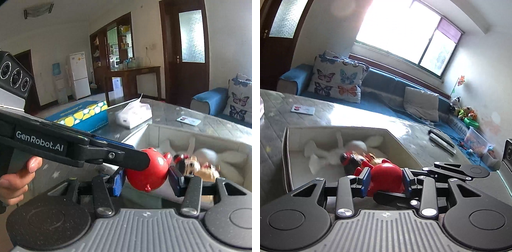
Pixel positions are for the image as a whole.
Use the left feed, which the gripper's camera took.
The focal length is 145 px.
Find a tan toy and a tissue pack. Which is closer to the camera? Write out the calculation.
Tan toy: pixel (207, 173), depth ~ 21.8 cm
Tissue pack: pixel (134, 116), depth ~ 52.1 cm
Depths: 21.8 < 52.1
Answer: tan toy
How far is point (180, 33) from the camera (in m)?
2.069
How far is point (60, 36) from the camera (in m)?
3.185
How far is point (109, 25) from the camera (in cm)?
293.4
